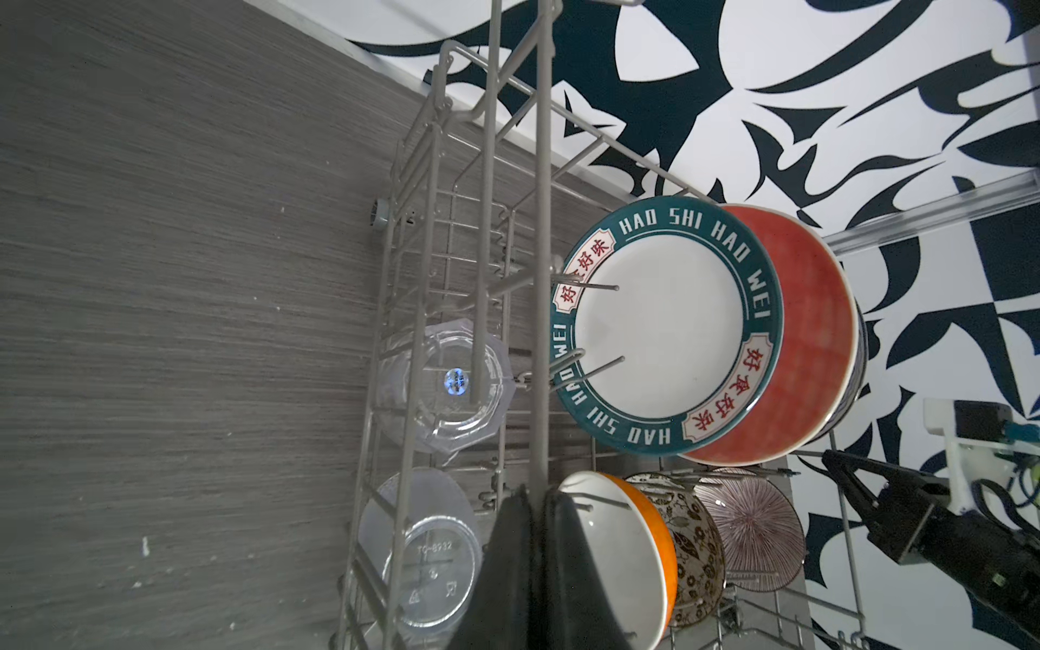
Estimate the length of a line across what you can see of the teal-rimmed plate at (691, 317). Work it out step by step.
Actual size ≈ 19.3 cm
Edge pixels: (666, 196), (666, 454)
Apparent size = 454 − 196 = 258 px
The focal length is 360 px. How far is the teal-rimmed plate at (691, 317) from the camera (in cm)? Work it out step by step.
Distance = focal length × actual size ÷ apparent size = 360 × 19.3 ÷ 258 = 26.9 cm
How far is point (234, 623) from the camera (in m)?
0.223
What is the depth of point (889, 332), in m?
0.638
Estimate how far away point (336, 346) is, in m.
0.284
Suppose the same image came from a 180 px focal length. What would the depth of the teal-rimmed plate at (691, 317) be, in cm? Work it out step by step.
Distance = focal length × actual size ÷ apparent size = 180 × 19.3 ÷ 258 = 13.5 cm
